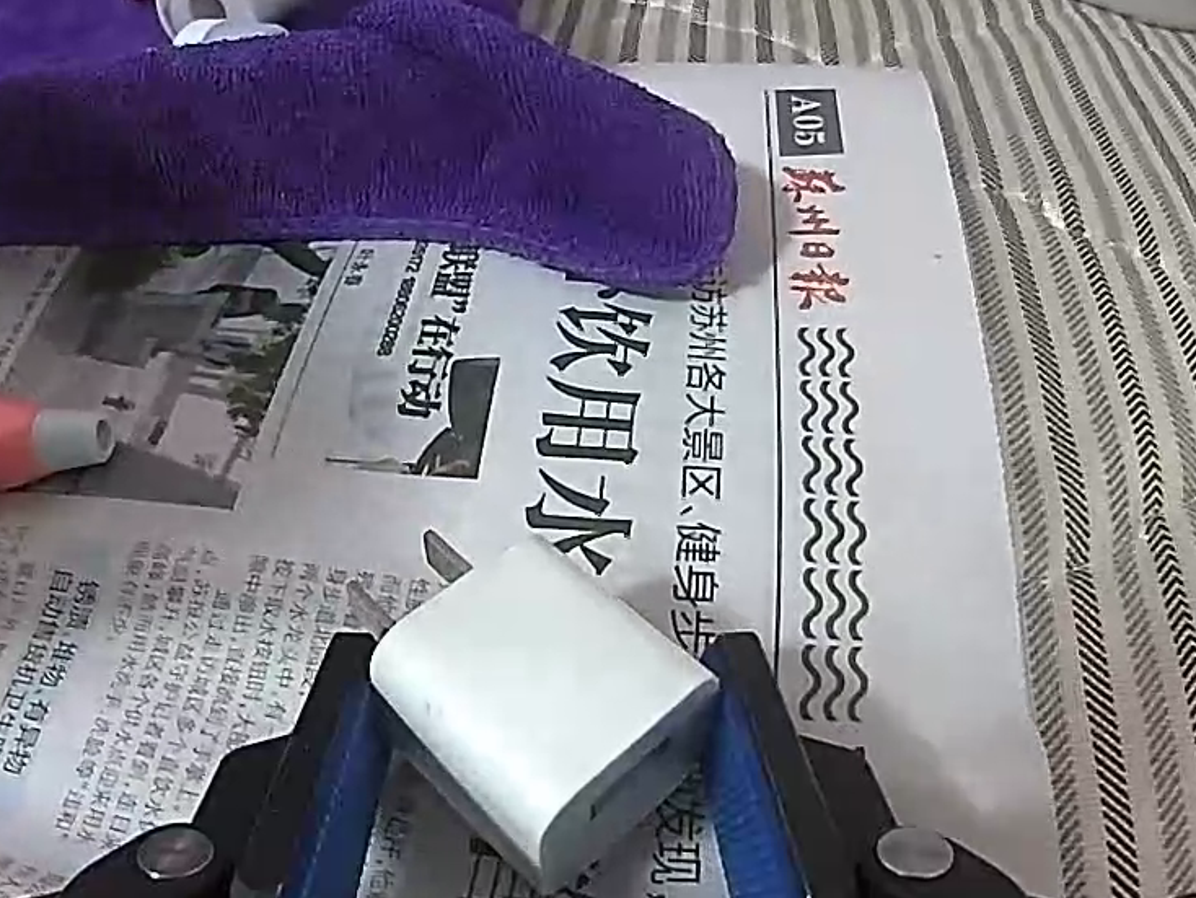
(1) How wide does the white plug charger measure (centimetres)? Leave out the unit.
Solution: 3.4
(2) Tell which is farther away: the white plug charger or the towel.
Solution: towel
